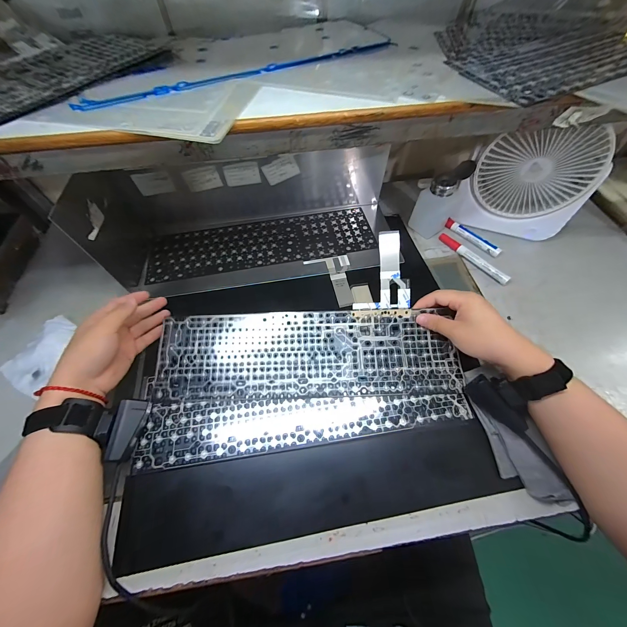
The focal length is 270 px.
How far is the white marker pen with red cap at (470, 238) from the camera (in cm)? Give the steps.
Edges: (446, 220), (500, 254)
Real span parallel to the image plane ~ 11.8 cm
Apparent span = sqrt((500 - 446)**2 + (254 - 220)**2) = 64 px
Distance = focal length * real span / apparent span = 270 * 11.8 / 64 = 49.8 cm
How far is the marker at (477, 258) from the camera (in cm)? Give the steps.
Edges: (439, 235), (508, 283)
Real span parallel to the image plane ~ 15.0 cm
Apparent span = sqrt((508 - 439)**2 + (283 - 235)**2) = 84 px
Distance = focal length * real span / apparent span = 270 * 15.0 / 84 = 48.2 cm
